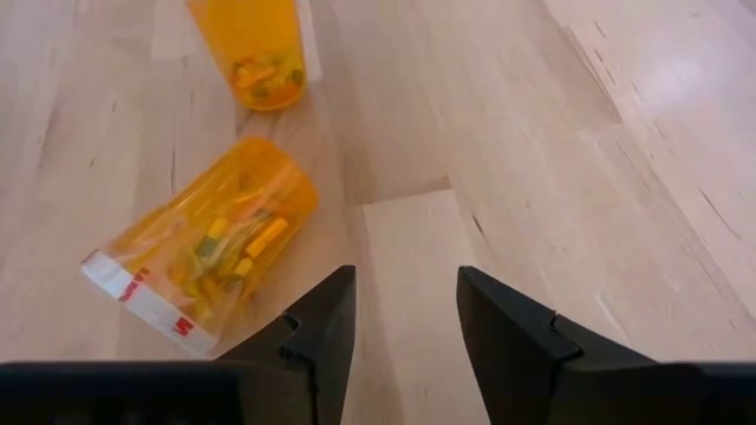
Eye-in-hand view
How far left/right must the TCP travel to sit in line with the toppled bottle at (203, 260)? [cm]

Left: 6.2 cm.

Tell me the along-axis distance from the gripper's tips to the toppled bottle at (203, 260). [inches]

0.2 in.

